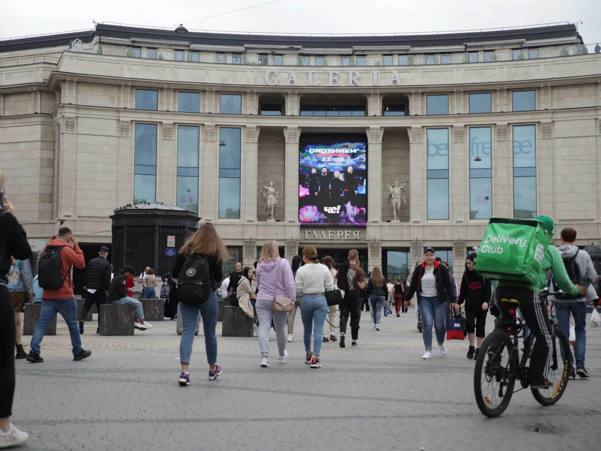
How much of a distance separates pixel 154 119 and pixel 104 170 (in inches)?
182

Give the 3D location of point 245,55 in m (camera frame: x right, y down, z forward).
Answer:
(-3.73, -11.57, 50.97)

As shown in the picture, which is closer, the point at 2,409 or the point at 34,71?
the point at 2,409

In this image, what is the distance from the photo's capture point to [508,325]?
695cm

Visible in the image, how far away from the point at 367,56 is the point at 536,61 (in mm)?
10949

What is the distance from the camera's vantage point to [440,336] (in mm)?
12439

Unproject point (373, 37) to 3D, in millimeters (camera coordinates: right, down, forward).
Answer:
(5389, -13847, 55035)

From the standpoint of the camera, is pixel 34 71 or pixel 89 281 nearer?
pixel 89 281

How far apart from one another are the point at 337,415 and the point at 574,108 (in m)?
45.1

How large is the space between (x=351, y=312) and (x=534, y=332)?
754 cm

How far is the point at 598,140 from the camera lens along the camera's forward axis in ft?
154

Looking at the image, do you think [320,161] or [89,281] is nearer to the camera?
[89,281]

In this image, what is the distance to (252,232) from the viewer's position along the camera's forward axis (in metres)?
48.7

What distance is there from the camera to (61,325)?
19011mm

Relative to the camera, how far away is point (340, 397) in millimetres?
7719

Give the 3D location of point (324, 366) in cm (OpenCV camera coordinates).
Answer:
(35, 203, 1075)

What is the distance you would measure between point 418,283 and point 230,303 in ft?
18.2

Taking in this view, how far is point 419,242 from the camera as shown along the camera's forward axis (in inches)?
1915

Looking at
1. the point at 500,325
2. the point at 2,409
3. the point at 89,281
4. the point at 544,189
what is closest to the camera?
the point at 2,409

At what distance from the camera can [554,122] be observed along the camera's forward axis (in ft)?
157

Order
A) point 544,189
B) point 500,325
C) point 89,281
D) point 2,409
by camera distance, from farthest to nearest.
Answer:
point 544,189, point 89,281, point 500,325, point 2,409

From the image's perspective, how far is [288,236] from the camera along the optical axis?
48.8 meters

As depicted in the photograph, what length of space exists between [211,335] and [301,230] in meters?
40.8
